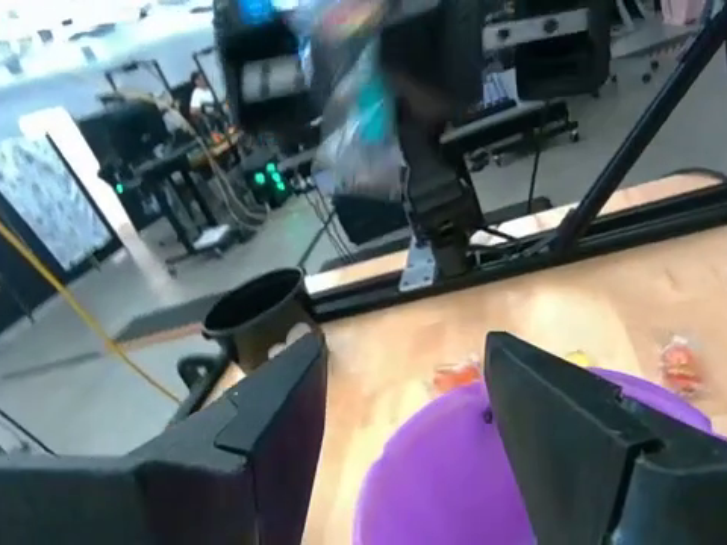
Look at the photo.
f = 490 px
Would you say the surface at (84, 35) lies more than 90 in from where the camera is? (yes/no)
yes
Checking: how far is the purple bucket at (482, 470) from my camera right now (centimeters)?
31.7
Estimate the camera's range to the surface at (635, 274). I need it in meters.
0.561
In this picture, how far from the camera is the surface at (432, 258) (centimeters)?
74.8
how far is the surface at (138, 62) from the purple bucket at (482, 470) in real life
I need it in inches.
228.2
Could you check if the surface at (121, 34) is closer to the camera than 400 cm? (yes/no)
no
